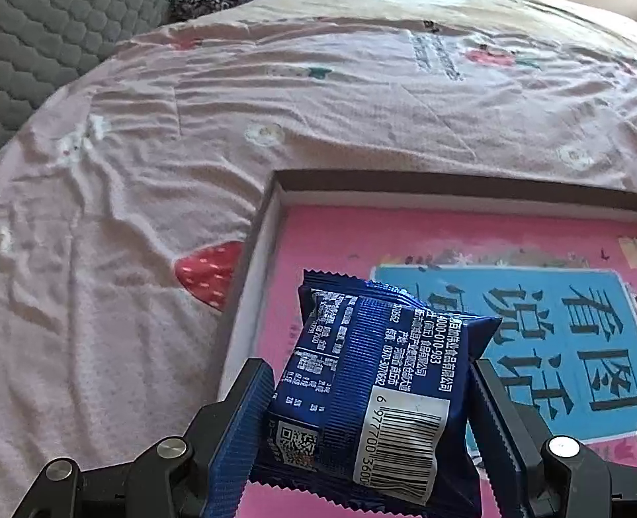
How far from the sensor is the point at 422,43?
1.682ft

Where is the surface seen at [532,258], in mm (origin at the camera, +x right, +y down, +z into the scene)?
(136, -1, 237)

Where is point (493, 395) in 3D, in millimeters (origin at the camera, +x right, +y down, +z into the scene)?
(44, 35, 93)

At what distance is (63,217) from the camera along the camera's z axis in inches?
11.81

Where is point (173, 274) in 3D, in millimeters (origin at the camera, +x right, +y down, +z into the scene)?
(-93, 10, 251)

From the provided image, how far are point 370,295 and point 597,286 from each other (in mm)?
181

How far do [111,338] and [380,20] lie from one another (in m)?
0.60

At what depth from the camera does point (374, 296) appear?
0.13 meters

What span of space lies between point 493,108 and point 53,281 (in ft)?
1.35

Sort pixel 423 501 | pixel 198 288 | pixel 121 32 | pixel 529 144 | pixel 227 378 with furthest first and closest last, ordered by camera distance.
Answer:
pixel 121 32, pixel 529 144, pixel 198 288, pixel 227 378, pixel 423 501

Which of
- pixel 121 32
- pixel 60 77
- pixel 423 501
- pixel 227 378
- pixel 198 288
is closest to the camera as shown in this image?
pixel 423 501

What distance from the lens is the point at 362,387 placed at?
0.11 meters

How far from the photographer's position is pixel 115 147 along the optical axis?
0.36 m

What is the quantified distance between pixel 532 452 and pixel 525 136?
1.066 ft

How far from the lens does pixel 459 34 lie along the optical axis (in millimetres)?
550

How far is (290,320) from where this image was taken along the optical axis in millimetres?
221

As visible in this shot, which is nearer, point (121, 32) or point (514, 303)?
point (514, 303)

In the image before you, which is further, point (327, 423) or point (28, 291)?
point (28, 291)

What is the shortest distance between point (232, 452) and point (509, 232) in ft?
0.76

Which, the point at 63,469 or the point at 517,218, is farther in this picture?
the point at 517,218

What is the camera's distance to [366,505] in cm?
9.9

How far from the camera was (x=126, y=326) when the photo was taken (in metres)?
0.23
